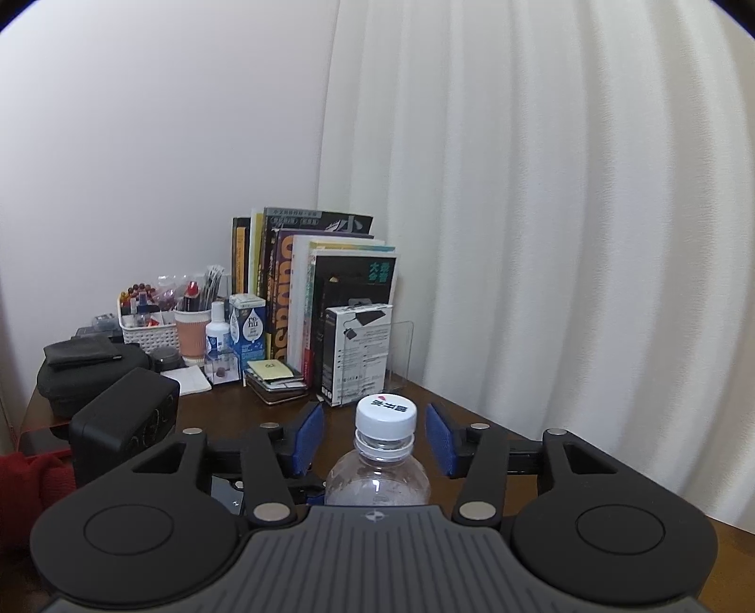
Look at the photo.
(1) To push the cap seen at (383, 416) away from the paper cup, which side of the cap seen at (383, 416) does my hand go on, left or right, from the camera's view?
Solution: left
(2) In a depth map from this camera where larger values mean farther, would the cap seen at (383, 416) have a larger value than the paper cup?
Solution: no
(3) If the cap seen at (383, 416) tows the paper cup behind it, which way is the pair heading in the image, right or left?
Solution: right
